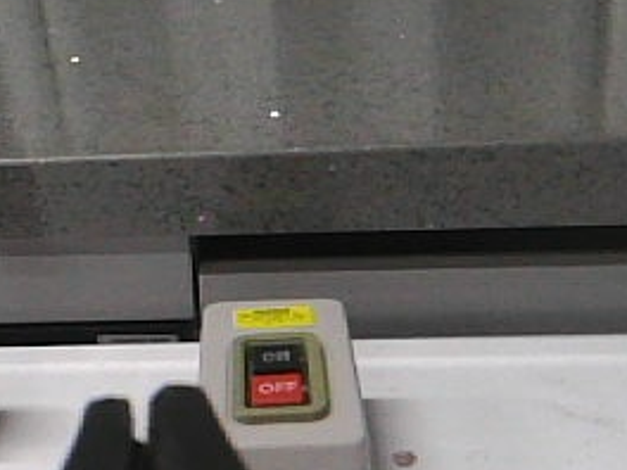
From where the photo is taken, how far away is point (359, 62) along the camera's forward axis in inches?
24.82

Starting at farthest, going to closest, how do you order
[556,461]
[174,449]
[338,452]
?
1. [556,461]
2. [338,452]
3. [174,449]

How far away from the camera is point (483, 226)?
520 millimetres

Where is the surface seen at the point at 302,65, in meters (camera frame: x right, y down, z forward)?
(-0.005, -0.091, 0.630)

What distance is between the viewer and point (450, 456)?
468 millimetres

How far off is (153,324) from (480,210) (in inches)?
6.33

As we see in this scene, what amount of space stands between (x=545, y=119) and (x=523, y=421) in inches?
5.22

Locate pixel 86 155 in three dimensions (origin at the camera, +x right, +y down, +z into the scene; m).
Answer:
(-0.099, -0.035, 0.508)

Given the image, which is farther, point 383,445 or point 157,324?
point 157,324

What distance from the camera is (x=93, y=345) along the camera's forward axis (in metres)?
0.553

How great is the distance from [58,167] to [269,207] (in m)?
0.094

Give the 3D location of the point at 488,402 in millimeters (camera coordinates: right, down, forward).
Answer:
(70, 68, 502)

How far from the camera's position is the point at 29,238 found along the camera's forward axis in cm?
52.2

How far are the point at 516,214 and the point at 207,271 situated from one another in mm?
139

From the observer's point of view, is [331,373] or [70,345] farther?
[70,345]

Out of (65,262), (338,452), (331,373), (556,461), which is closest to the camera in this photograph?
(338,452)

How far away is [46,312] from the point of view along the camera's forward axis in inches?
21.56

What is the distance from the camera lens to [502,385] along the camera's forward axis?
514 millimetres

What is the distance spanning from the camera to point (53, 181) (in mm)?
506

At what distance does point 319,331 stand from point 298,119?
129 millimetres

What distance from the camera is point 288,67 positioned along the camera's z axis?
24.63 inches

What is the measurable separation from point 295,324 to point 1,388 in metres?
0.147

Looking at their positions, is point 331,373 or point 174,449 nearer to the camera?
point 174,449
